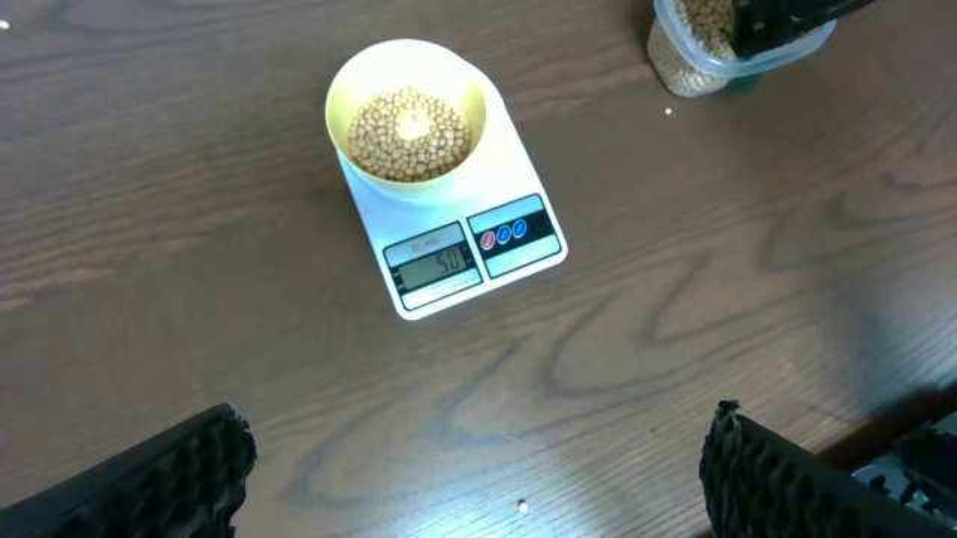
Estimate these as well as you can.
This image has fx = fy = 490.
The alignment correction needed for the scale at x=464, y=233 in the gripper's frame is 1.5 centimetres left and 7.7 centimetres down.
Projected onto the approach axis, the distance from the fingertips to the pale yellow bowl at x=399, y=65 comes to 34.0 centimetres.
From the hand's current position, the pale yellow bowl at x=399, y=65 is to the left.
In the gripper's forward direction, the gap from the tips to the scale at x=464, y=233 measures 30.1 centimetres.
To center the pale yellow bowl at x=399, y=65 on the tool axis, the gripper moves 6.5 centimetres left and 4.9 centimetres up.
